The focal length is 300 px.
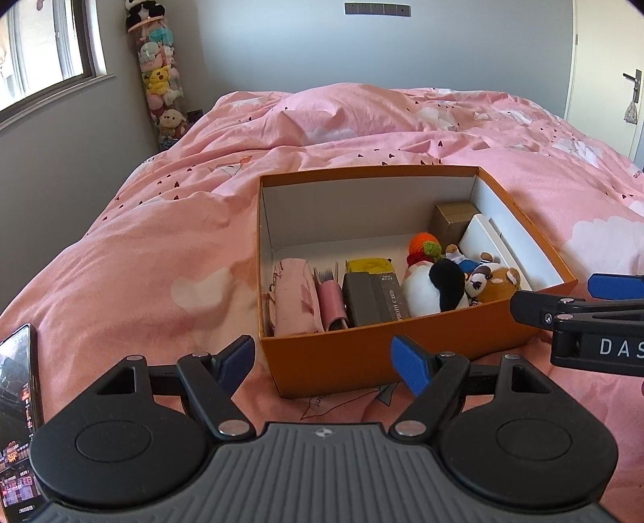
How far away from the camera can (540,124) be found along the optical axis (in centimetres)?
84.5

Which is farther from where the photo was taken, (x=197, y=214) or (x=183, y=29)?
(x=183, y=29)

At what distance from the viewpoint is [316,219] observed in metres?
0.388

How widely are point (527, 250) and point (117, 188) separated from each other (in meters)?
1.927

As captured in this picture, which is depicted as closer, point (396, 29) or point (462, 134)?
point (462, 134)

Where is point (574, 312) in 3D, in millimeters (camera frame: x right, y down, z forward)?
(106, 18, 93)

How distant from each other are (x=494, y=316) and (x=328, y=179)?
0.237 m

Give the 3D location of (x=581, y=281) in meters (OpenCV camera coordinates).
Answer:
(0.301, 0.015, 0.253)

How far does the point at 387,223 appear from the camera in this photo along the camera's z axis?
1.347ft

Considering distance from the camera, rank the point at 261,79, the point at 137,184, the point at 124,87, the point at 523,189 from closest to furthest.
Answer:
the point at 523,189
the point at 137,184
the point at 124,87
the point at 261,79

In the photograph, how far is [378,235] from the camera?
1.393 ft

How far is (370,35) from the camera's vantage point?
152.0cm

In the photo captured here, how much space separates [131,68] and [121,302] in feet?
6.951

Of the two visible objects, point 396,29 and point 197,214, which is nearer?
point 197,214

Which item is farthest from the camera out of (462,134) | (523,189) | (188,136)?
(188,136)

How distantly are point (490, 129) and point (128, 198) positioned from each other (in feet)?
3.312

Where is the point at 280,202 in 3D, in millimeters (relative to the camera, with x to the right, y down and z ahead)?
(-52, -82, 358)

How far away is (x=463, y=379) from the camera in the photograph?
0.082 meters

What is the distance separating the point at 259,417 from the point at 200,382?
17.2 cm

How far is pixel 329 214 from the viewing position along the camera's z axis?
0.385 m

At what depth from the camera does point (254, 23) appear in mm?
1455

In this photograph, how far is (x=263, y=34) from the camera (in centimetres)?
152.2

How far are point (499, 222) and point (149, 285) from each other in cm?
39.9
